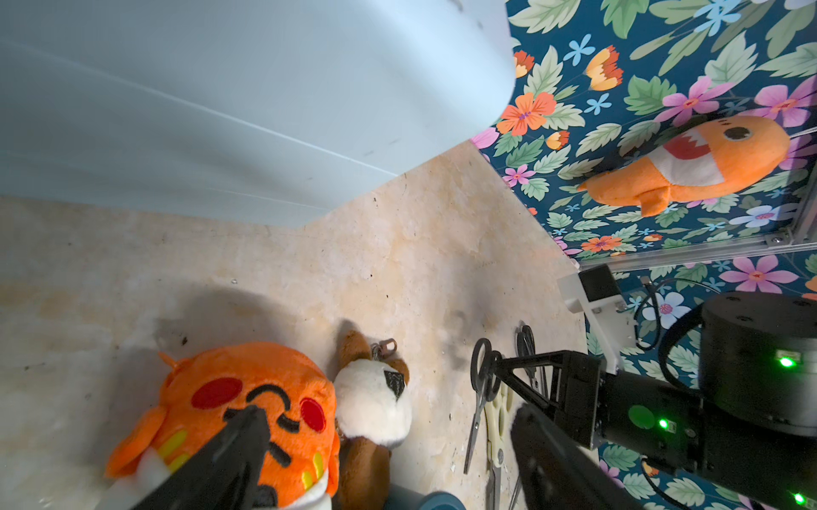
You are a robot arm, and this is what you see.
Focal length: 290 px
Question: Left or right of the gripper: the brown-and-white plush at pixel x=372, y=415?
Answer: Left.

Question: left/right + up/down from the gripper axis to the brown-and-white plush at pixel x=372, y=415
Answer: 1.5 centimetres left and 8.5 centimetres down.

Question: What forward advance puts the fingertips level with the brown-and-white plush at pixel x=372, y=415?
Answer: 6.2 centimetres.

